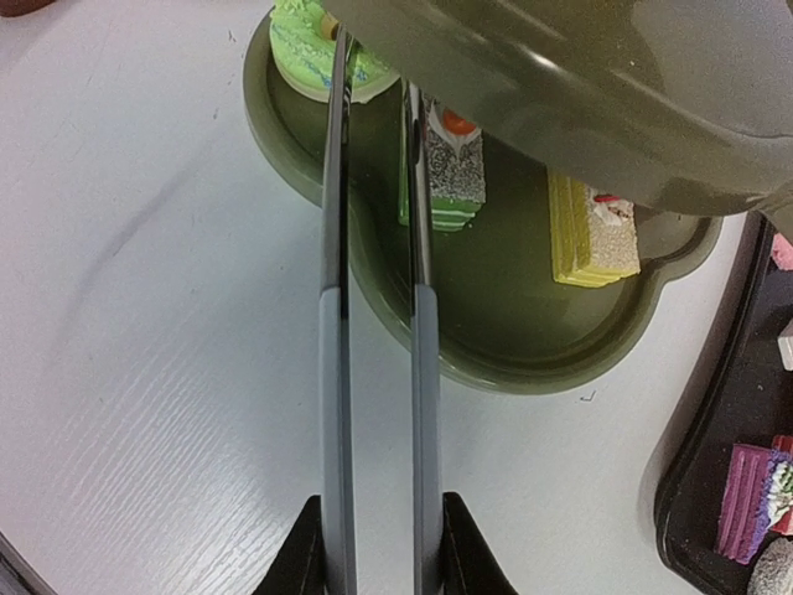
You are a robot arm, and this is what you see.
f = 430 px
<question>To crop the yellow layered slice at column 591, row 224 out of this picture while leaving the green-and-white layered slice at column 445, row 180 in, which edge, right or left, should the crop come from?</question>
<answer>right</answer>
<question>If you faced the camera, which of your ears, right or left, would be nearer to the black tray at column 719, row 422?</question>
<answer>left</answer>
